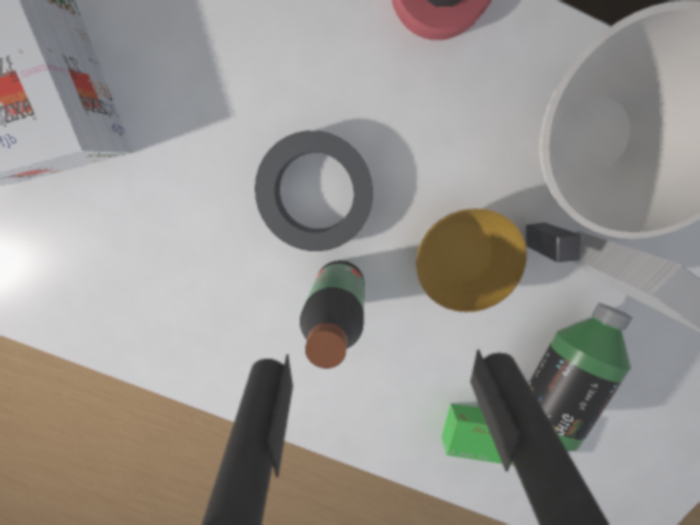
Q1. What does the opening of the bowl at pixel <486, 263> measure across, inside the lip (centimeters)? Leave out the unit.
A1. 9.9

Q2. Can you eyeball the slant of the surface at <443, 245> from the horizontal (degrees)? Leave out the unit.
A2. 0

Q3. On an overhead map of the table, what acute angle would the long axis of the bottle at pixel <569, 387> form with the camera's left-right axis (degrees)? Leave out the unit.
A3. 72

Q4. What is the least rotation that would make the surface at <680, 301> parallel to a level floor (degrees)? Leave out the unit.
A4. 0

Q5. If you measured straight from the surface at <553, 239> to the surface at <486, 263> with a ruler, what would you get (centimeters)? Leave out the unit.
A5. 7.0

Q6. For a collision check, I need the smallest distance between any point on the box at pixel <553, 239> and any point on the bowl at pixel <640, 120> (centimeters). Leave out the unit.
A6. 1.1

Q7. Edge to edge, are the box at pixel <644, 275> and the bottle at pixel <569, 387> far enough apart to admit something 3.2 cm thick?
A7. No.

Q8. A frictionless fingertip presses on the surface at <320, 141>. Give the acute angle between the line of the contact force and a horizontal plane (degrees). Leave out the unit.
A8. 90

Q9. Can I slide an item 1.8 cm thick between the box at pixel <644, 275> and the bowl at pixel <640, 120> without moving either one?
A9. No.

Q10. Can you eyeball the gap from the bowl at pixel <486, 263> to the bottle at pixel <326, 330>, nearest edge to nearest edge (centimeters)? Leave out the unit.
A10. 5.3

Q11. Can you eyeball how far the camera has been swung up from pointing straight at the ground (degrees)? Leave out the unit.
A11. 17

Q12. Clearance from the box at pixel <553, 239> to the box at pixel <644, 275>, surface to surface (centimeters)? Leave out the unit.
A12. 1.8

